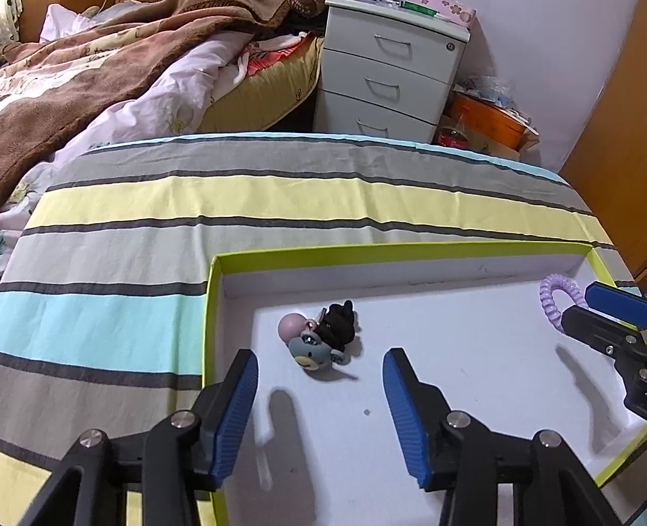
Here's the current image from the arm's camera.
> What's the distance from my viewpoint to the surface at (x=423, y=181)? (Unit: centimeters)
26 centimeters
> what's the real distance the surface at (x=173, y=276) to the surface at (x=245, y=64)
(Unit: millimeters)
695 millimeters
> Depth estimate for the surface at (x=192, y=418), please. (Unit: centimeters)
7 centimeters
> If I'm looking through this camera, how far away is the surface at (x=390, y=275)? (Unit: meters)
0.17 meters
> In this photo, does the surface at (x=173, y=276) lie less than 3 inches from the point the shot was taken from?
nope
